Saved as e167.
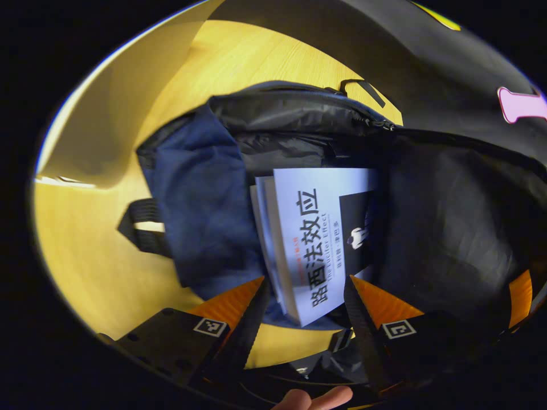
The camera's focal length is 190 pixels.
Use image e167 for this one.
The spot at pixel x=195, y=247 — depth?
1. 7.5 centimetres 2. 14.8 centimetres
2. 14.8 centimetres
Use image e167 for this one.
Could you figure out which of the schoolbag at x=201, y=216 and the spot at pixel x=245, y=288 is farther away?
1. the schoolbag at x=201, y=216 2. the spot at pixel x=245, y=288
1. the schoolbag at x=201, y=216
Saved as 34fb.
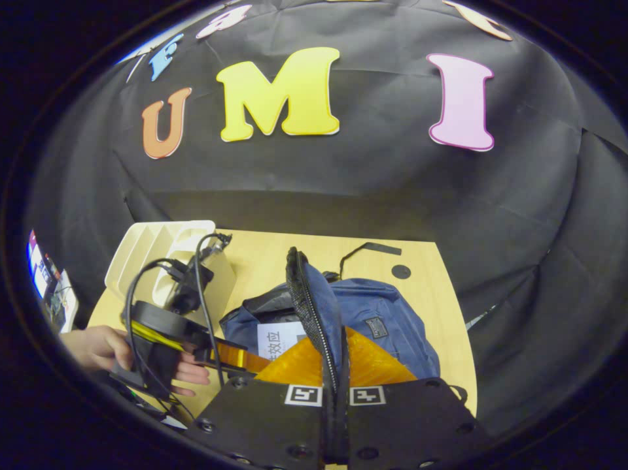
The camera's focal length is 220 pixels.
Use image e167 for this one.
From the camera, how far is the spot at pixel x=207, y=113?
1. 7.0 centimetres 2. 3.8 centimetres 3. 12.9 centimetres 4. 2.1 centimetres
3. 12.9 centimetres
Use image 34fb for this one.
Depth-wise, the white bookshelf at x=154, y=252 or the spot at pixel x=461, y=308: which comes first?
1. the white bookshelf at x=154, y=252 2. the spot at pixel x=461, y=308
1. the white bookshelf at x=154, y=252
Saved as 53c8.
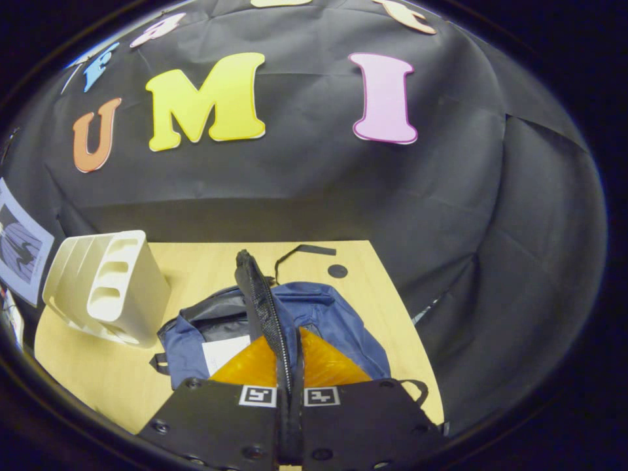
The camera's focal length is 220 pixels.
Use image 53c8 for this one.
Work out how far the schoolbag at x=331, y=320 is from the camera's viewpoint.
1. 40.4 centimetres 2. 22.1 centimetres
1. 40.4 centimetres
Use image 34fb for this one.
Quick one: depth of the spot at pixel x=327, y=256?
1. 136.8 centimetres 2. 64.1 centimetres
2. 64.1 centimetres
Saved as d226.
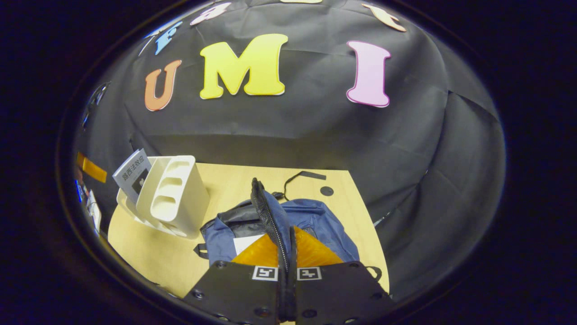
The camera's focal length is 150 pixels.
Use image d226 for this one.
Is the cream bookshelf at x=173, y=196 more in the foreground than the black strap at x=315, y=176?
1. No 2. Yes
2. Yes
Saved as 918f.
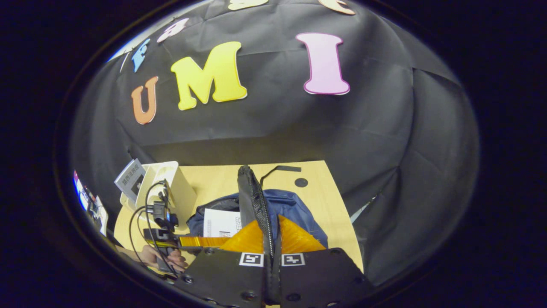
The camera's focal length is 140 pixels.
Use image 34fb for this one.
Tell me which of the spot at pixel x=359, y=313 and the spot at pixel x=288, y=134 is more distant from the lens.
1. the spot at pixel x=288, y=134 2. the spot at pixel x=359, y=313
1. the spot at pixel x=288, y=134
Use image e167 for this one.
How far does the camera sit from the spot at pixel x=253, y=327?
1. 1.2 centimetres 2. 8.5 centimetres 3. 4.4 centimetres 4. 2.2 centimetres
2. 8.5 centimetres
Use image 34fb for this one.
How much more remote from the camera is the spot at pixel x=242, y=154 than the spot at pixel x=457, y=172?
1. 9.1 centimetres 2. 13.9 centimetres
2. 13.9 centimetres
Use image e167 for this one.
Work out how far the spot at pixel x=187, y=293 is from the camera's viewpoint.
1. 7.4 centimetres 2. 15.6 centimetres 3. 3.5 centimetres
2. 15.6 centimetres
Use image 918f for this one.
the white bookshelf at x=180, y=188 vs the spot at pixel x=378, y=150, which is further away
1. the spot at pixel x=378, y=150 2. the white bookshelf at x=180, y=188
1. the spot at pixel x=378, y=150
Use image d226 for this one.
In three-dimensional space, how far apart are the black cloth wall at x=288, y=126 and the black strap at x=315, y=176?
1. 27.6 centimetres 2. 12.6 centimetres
1. 27.6 centimetres
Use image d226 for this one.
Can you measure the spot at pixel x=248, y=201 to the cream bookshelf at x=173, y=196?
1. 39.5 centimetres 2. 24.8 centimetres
2. 24.8 centimetres
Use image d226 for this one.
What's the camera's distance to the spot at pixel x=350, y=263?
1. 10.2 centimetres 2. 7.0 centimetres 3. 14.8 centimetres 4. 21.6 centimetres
2. 7.0 centimetres
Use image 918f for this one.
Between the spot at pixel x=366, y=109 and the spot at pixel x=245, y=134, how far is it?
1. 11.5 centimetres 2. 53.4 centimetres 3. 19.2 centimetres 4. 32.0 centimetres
2. 53.4 centimetres
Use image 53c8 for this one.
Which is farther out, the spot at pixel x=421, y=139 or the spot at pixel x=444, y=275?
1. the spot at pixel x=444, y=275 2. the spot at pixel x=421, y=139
1. the spot at pixel x=444, y=275
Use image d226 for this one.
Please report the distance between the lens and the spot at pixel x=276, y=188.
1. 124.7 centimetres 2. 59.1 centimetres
2. 59.1 centimetres
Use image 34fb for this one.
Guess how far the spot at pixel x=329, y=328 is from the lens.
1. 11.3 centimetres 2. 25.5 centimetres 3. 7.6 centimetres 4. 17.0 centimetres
1. 11.3 centimetres
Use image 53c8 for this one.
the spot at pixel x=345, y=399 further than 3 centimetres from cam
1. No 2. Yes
2. Yes
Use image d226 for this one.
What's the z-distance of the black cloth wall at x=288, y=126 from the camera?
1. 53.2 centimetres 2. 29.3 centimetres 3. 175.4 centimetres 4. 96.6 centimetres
1. 53.2 centimetres
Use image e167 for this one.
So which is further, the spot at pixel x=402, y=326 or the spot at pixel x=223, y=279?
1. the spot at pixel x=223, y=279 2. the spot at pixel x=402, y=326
1. the spot at pixel x=223, y=279
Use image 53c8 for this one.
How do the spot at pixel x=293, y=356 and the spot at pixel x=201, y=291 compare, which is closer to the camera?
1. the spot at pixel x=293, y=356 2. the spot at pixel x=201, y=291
1. the spot at pixel x=293, y=356
